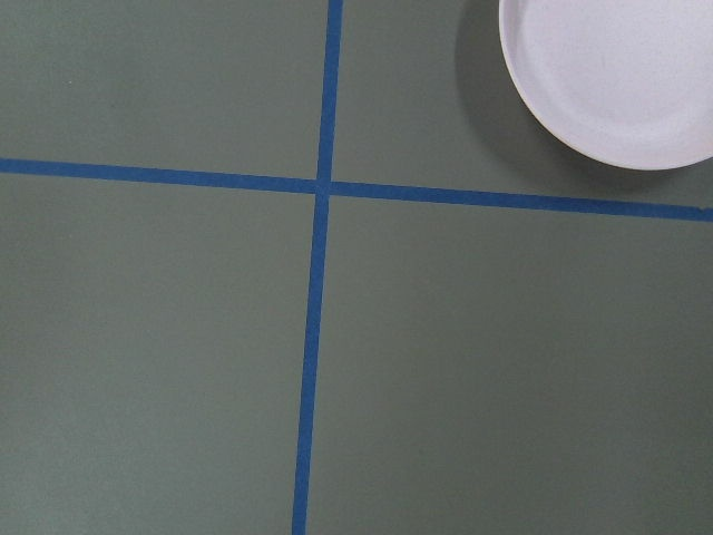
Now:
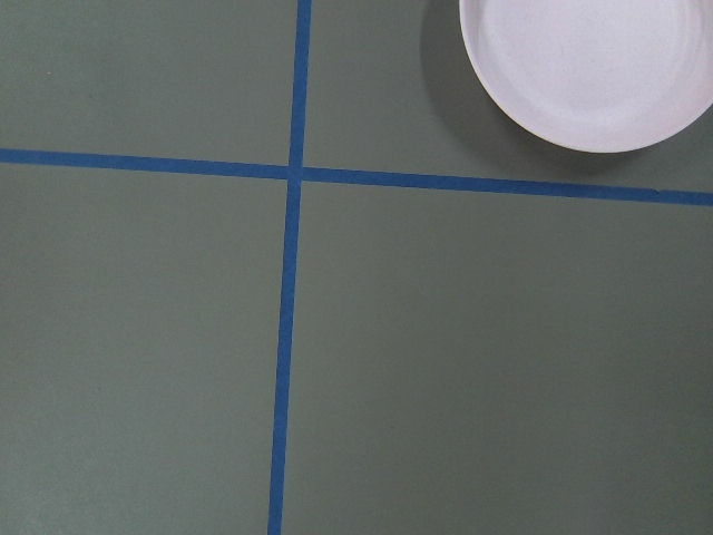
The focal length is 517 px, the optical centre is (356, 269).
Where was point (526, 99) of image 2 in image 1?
[565, 112]
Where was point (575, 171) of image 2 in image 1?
[615, 187]
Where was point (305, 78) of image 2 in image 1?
[335, 89]
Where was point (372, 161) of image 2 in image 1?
[403, 175]
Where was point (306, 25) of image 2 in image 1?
[337, 33]
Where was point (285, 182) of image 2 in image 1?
[313, 196]
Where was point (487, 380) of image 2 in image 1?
[519, 404]
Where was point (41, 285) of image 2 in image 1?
[61, 301]
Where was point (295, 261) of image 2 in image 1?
[322, 278]
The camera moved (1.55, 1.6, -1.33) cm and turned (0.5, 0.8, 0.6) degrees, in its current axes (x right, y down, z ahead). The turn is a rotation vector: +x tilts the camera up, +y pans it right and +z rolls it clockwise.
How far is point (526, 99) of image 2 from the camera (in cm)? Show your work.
In image 1: (565, 112)
Lens distortion: small
Without the rotation = (565, 112) rotated by (-0.5, -0.8, -0.6) degrees = (555, 116)
Shift in x = 555 - 526 = 29 px
Pixels from centre = 555 - 356 = 199 px
Depth = (focal length * move right - pixels from centre * move ahead) / shift = (517 * 1.55 - 199 * (-1.33)) / 29 = (801.35 - (-264.67)) / 29 = 1066.02 / 29 = 36.8 cm
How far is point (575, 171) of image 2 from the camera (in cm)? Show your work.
In image 1: (615, 187)
Lens distortion: small
Without the rotation = (615, 187) rotated by (-0.5, -0.8, -0.6) degrees = (605, 190)
Shift in x = 605 - 575 = 30 px
Pixels from centre = 605 - 356 = 249 px
Depth = (focal length * move right - pixels from centre * move ahead) / shift = (517 * 1.55 - 249 * (-1.33)) / 30 = (801.35 - (-331.17)) / 30 = 1132.52 / 30 = 37.8 cm
